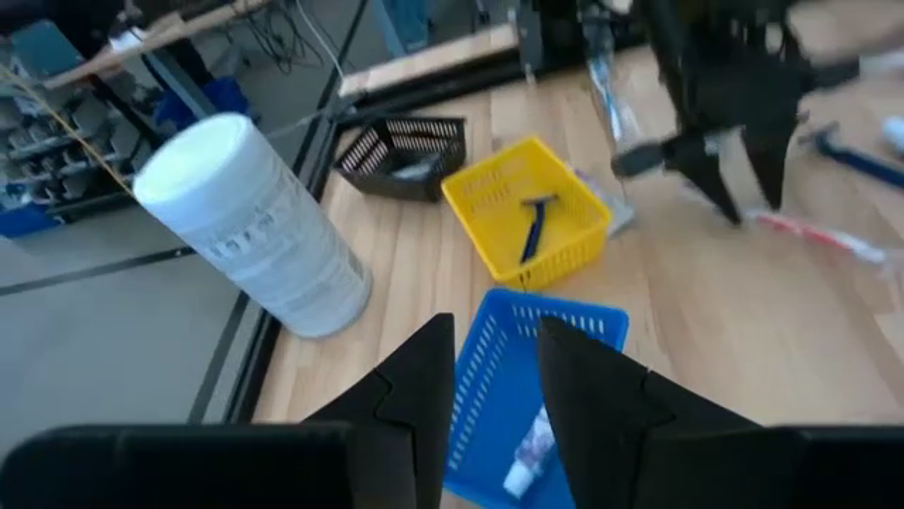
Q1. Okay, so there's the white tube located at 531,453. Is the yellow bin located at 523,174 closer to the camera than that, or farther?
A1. farther

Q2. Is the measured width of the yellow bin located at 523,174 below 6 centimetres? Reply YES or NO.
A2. NO.

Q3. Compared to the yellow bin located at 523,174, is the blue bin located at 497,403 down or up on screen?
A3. down

